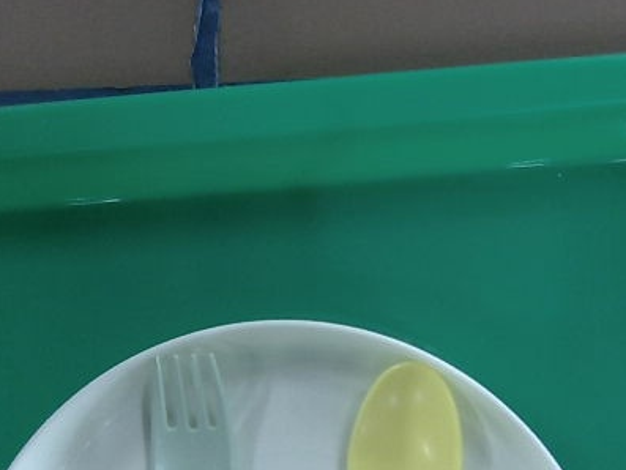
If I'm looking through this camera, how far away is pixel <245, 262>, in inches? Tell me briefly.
The camera is separated from pixel <245, 262> by 9.2 in.
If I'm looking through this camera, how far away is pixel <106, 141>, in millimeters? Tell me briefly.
The depth of pixel <106, 141> is 208 mm.
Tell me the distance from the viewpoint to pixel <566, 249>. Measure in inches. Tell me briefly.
The depth of pixel <566, 249> is 8.9 in.
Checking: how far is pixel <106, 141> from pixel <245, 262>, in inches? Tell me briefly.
The 3D distance between pixel <106, 141> and pixel <245, 262> comes to 2.2 in.
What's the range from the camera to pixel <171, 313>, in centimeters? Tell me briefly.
Seen from the camera, pixel <171, 313> lies at a depth of 23.4 cm.
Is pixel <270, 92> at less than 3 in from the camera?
No
